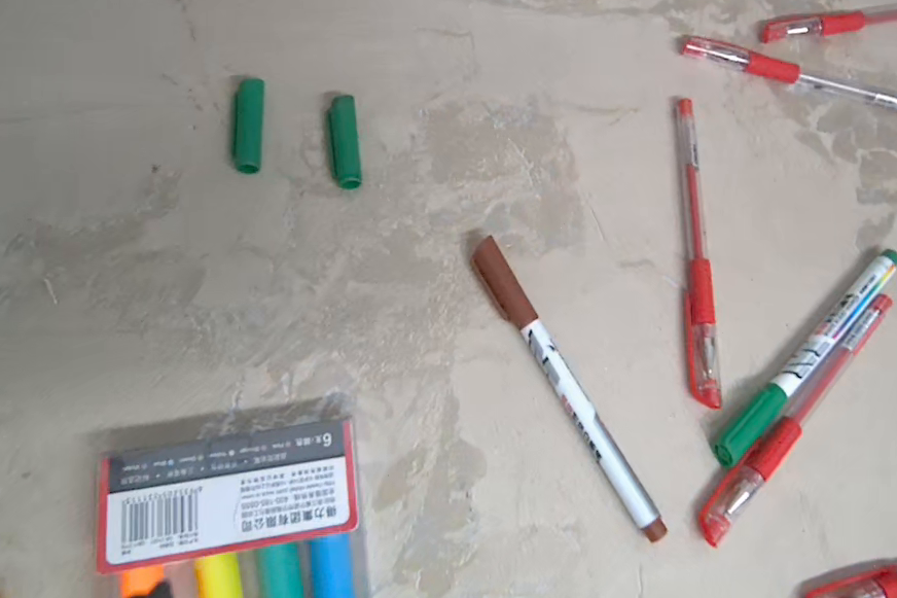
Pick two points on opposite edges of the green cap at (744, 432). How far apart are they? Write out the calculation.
True size ≈ 4.3 cm
Opposite edges: (719, 461), (782, 389)
Apparent size = √((782 − 719)² + (461 − 389)²) = 96 px
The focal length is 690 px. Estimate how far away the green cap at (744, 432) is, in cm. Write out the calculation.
Distance from the camera = focal length × true size / apparent size = 690 × 4.3 / 96 = 30.9 cm
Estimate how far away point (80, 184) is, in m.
0.30
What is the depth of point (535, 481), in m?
0.29
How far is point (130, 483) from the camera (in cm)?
25.5
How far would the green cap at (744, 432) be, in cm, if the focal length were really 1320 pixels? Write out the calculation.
Distance from the camera = focal length × true size / apparent size = 1320 × 4.3 / 96 = 59.1 cm
